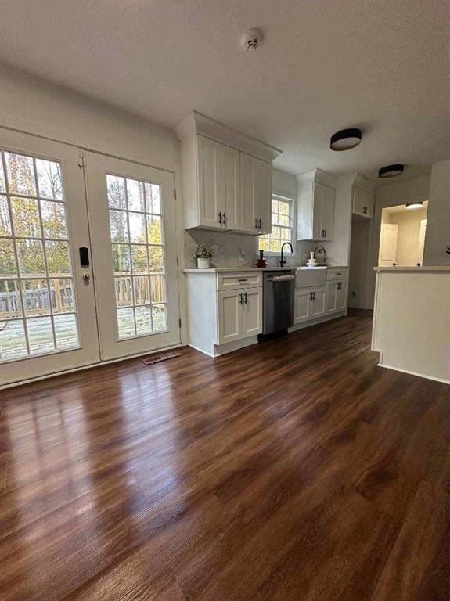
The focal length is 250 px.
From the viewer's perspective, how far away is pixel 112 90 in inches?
85.2

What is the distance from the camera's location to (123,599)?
749mm

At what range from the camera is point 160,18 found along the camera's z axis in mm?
1533

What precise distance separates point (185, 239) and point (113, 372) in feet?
5.47

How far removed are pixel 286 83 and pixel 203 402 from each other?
2703mm

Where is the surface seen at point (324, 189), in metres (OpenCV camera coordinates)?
(1.75, -1.95, 4.34)

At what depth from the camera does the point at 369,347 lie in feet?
9.65

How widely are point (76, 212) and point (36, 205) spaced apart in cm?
29

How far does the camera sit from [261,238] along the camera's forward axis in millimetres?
3904

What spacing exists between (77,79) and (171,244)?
1.56m

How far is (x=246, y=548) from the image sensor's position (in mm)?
886

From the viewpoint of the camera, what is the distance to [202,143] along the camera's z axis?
2648mm

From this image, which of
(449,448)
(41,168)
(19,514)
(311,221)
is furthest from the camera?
(311,221)

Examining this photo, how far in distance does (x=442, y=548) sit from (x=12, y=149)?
341 cm

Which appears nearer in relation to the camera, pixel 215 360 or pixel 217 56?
pixel 217 56

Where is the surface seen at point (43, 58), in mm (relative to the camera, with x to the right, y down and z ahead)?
(-1341, -1788, 1822)

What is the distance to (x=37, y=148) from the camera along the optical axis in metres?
2.06

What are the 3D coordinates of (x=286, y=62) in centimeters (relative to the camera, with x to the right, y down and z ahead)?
(46, -180, 187)

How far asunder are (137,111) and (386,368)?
3516mm

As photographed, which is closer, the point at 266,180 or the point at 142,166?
the point at 142,166

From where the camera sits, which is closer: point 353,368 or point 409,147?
point 353,368

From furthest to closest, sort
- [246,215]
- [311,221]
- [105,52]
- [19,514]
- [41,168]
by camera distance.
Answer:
[311,221]
[246,215]
[41,168]
[105,52]
[19,514]

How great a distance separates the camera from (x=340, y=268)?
4.41 meters
